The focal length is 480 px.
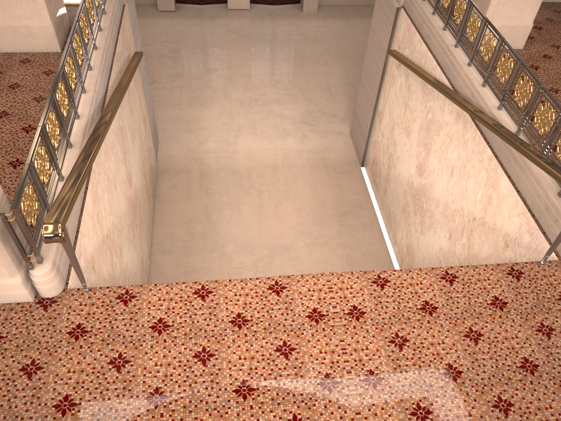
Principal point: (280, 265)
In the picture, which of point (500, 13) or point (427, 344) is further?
point (500, 13)

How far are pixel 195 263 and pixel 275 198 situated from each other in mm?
2040

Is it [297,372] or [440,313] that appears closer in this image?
[297,372]

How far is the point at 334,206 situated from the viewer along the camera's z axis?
8.68m

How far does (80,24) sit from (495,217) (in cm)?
463

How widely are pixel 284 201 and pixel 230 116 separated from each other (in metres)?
2.80

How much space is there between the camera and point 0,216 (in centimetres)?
300

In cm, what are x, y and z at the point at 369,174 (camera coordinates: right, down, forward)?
(169, -174, 914)

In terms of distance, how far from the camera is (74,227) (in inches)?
155

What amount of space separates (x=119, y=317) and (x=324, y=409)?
1594 mm

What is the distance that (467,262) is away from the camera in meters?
5.62

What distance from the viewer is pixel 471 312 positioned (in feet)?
12.1

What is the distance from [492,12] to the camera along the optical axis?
6046mm

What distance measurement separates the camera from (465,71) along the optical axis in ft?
18.1

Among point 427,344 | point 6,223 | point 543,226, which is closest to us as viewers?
point 6,223

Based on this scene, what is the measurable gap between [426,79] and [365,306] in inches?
143

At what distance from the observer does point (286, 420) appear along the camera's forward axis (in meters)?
3.07

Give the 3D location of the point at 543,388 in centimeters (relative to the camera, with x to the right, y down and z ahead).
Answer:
(180, 84, 330)

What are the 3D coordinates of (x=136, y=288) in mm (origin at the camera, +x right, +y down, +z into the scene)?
(-1092, 168, 3665)

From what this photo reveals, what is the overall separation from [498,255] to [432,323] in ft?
6.02

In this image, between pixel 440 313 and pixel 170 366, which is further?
pixel 440 313

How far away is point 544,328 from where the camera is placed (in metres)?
3.62

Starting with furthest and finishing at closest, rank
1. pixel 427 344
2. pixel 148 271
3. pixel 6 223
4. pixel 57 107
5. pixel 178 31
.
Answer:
pixel 178 31, pixel 148 271, pixel 57 107, pixel 427 344, pixel 6 223
